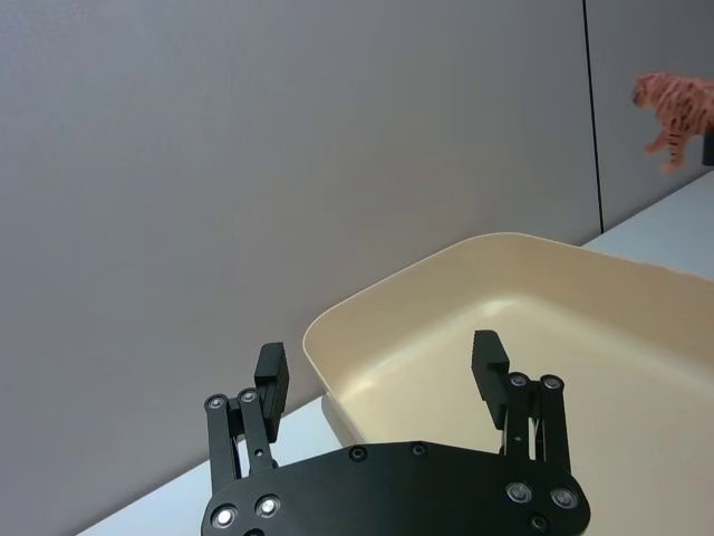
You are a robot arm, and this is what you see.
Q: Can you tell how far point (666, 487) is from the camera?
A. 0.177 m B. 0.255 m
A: B. 0.255 m
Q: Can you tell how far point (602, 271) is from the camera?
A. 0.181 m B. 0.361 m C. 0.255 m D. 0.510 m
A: B. 0.361 m
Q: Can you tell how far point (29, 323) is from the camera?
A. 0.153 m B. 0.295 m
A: B. 0.295 m
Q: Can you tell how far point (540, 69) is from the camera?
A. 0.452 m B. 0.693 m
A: A. 0.452 m
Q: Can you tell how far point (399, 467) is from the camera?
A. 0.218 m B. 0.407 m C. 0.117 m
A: C. 0.117 m
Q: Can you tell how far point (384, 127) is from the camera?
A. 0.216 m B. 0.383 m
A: B. 0.383 m
